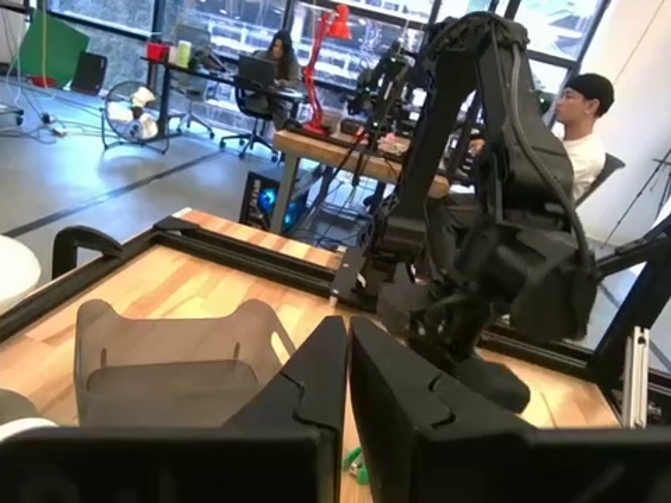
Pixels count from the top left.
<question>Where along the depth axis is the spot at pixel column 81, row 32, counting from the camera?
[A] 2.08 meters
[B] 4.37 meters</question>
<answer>[B]</answer>
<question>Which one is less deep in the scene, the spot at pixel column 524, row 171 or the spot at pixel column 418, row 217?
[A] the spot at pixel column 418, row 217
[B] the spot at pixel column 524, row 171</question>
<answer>[B]</answer>
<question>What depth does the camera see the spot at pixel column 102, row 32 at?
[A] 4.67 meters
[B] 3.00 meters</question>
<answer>[A]</answer>
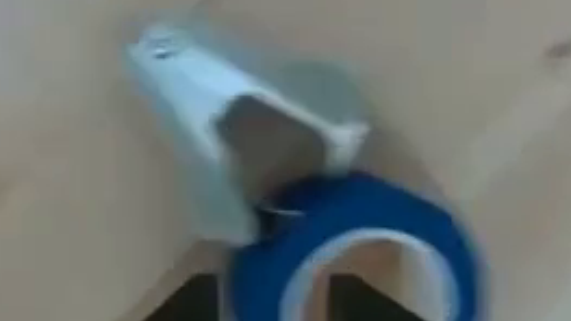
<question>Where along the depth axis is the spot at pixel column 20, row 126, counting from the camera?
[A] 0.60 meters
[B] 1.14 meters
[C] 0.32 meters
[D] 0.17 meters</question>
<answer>[D]</answer>
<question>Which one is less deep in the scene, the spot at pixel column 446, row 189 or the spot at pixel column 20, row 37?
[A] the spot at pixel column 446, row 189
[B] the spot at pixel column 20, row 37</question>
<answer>[B]</answer>
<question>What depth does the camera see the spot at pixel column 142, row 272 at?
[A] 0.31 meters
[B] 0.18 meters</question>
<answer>[B]</answer>
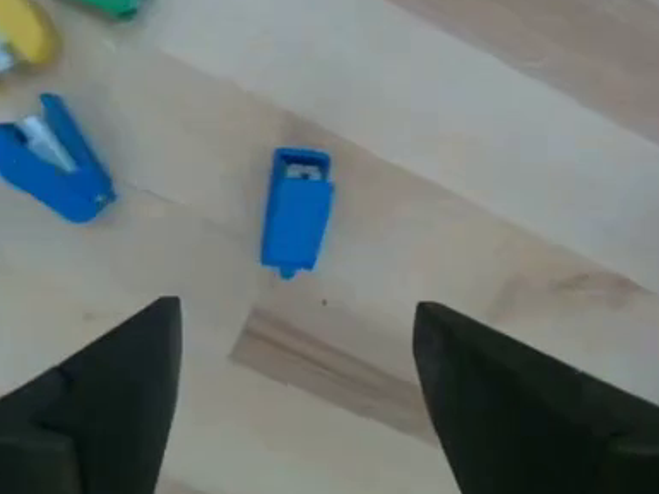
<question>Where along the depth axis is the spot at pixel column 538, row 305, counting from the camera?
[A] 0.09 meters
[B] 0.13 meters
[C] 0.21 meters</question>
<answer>[C]</answer>
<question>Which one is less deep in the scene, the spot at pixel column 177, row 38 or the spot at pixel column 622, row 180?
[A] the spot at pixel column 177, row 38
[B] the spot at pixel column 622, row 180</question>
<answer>[A]</answer>
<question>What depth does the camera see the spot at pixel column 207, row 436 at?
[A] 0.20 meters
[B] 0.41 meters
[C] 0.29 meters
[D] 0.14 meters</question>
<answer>[A]</answer>
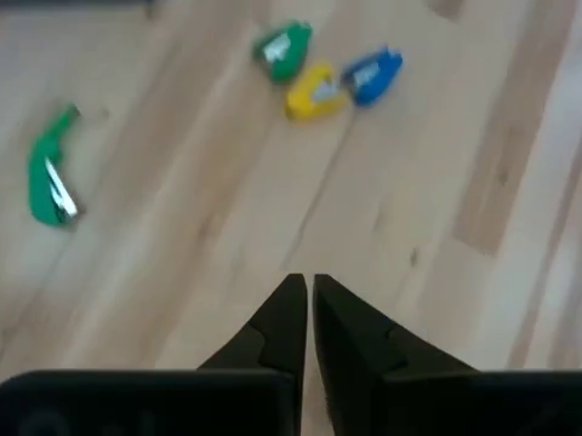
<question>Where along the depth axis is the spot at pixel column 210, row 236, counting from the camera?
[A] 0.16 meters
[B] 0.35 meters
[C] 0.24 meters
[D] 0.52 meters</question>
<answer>[C]</answer>
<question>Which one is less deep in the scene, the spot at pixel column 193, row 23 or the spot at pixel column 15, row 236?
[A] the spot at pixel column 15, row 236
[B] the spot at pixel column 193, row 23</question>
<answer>[A]</answer>
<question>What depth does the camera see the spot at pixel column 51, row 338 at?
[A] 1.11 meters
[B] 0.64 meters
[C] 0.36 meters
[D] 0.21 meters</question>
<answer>[D]</answer>
